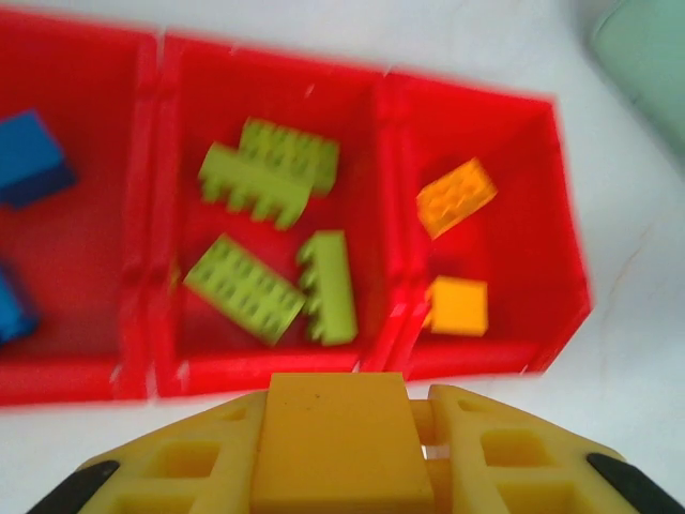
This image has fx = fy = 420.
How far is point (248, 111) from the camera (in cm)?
25.9
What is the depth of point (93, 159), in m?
0.255
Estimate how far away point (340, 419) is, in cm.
7.5
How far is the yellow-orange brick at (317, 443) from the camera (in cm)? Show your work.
Real size ≈ 2.6 cm
Endpoints: (260, 443), (420, 443)
Apparent size = 420 - 260 = 160 px
Distance from the camera = focal length * real size / apparent size = 420 * 2.6 / 160 = 6.8 cm
